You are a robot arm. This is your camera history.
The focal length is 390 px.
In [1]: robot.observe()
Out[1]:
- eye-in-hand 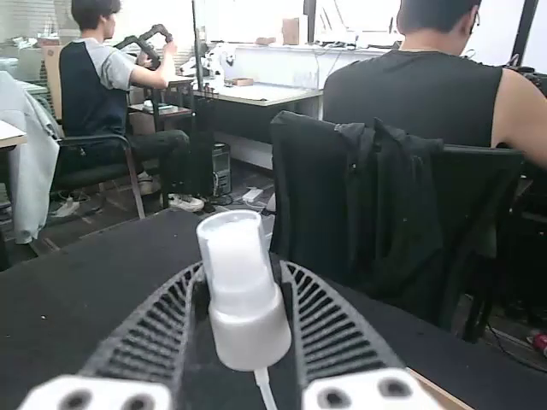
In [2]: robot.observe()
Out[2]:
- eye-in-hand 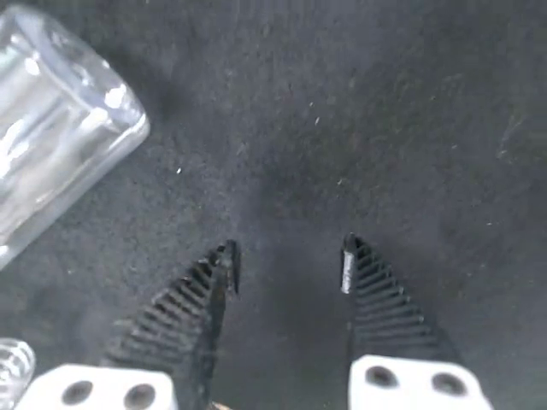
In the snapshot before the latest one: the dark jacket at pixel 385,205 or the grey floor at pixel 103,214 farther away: the grey floor
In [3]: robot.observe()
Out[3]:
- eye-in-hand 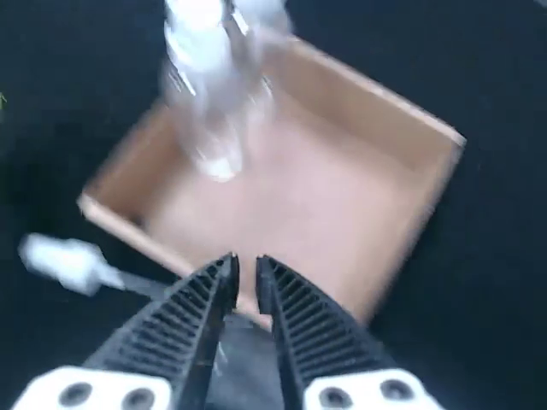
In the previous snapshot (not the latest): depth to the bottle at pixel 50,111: 0.12 meters
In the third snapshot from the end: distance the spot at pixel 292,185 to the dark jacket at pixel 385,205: 0.18 meters
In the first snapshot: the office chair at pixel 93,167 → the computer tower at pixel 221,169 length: 0.73 meters
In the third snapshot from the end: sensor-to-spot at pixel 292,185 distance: 0.72 meters
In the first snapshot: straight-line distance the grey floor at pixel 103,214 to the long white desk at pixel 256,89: 1.12 meters
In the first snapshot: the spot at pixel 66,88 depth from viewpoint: 1.72 meters
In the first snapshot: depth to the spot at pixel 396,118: 0.73 meters
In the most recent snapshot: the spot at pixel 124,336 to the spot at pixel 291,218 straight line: 0.17 meters
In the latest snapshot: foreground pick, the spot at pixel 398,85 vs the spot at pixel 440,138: the spot at pixel 440,138
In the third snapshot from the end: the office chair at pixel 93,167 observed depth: 1.80 meters
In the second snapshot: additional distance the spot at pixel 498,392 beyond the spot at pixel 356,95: 0.04 meters
